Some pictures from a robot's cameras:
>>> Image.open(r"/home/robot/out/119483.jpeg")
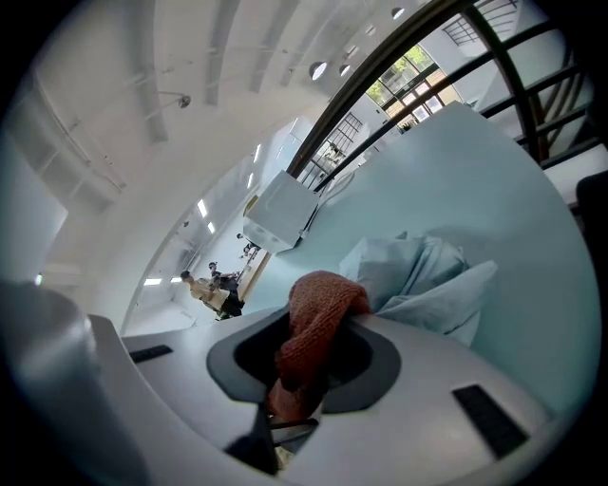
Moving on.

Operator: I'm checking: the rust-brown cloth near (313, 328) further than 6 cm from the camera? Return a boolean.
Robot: True
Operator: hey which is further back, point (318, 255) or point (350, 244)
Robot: Point (318, 255).
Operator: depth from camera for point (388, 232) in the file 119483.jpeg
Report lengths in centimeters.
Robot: About 24.2 cm.
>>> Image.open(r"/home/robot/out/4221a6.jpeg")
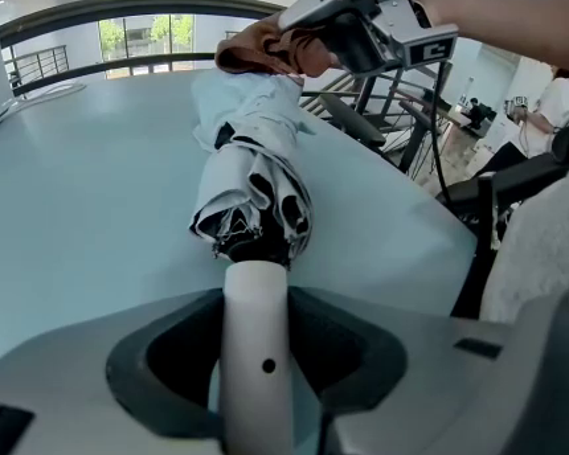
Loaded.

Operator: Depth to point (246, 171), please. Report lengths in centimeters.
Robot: About 10.2 cm.
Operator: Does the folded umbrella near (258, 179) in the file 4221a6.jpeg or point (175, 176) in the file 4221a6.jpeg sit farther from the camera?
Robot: Point (175, 176) in the file 4221a6.jpeg.
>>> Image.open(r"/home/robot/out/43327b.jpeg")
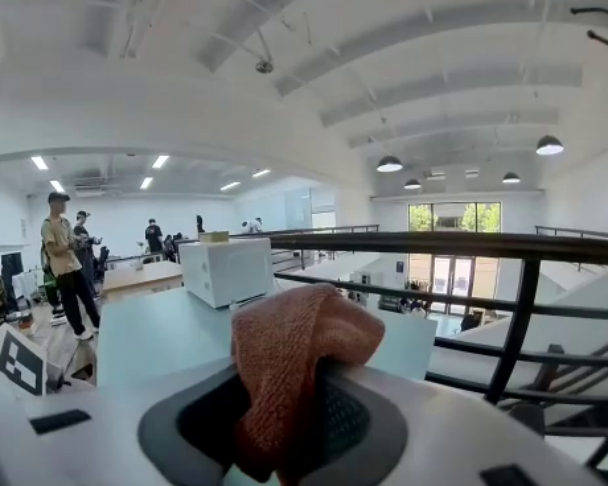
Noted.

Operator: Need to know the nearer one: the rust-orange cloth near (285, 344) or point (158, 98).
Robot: The rust-orange cloth near (285, 344).
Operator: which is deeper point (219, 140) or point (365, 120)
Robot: Point (365, 120).
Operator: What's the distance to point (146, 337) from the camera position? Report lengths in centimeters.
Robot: About 47.2 cm.
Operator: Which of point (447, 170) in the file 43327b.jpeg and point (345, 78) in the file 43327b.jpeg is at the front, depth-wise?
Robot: Point (345, 78) in the file 43327b.jpeg.
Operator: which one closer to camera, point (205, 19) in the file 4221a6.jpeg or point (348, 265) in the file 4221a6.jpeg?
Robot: Point (348, 265) in the file 4221a6.jpeg.
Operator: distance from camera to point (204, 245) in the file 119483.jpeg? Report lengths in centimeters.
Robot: About 537.6 cm.
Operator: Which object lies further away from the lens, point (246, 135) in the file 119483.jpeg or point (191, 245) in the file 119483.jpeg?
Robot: Point (191, 245) in the file 119483.jpeg.
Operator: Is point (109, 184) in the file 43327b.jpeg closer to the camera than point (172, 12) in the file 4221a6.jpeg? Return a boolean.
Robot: False
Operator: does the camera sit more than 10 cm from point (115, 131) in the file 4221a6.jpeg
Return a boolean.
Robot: True
